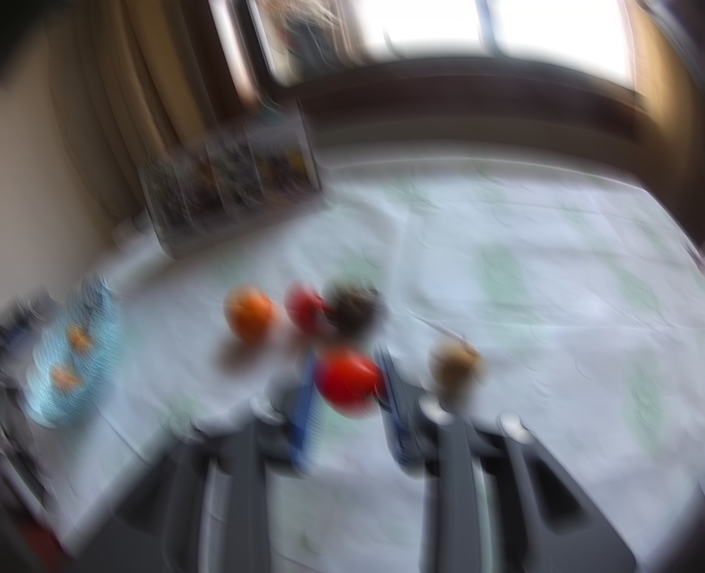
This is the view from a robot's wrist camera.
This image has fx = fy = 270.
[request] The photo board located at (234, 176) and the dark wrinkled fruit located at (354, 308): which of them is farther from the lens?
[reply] the photo board
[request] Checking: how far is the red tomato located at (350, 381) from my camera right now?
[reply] 10.5 cm
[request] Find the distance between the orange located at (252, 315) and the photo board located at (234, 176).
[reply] 25.6 cm
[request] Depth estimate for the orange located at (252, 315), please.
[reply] 18.6 cm
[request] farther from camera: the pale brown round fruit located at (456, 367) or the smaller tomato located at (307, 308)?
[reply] the smaller tomato
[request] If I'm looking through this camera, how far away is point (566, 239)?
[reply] 20.3 cm
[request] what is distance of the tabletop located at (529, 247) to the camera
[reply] 20.8 cm
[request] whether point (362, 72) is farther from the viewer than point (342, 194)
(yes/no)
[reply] yes
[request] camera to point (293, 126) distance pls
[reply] 31.4 cm
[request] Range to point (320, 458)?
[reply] 13.0 cm
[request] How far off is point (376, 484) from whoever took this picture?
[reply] 11.3 cm
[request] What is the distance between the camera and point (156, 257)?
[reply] 38.7 cm
